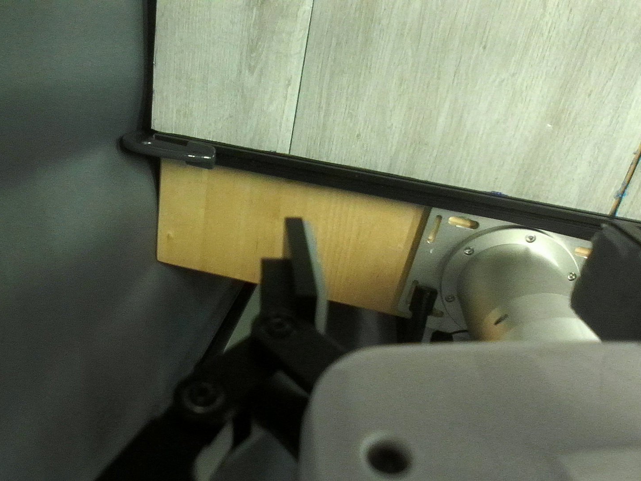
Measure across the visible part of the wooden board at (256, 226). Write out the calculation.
Actual size: about 28.9 cm
Opposite edges: (160, 205), (410, 261)
Apparent size = sqrt((410 - 160)^2 + (261 - 205)^2) = 256 px
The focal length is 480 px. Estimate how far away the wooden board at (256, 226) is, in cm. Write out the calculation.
Depth = focal length * actual size / apparent size = 480 * 28.9 / 256 = 54.2 cm
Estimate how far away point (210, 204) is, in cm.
54.9
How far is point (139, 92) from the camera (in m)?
0.515
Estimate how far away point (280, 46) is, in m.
0.468
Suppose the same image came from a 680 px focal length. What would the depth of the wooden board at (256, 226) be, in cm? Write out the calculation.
Depth = focal length * actual size / apparent size = 680 * 28.9 / 256 = 76.8 cm
